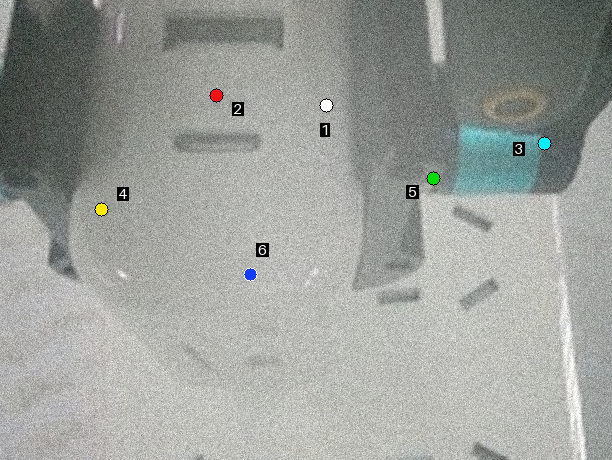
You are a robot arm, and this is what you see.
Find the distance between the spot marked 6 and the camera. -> 8.5 centimeters.
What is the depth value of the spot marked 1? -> 9.1 centimeters.
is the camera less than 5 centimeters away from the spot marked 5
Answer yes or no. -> No.
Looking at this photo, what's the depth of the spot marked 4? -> 8.8 centimeters.
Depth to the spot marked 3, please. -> 8.9 centimeters.
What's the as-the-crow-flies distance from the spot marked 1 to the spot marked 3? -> 2.6 centimeters.
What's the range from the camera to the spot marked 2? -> 9.1 centimeters.
